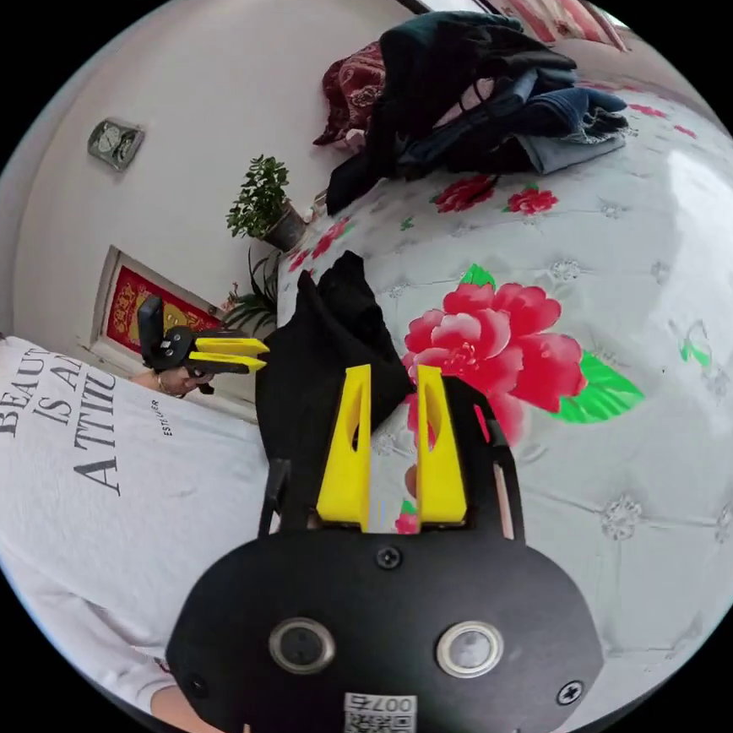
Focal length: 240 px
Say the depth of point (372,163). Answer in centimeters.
67.9 cm

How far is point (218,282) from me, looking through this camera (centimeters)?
149.1 cm

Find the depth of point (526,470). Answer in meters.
0.156 m

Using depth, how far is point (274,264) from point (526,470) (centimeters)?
171.7 cm

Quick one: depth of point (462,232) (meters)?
0.347 m

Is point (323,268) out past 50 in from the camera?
No

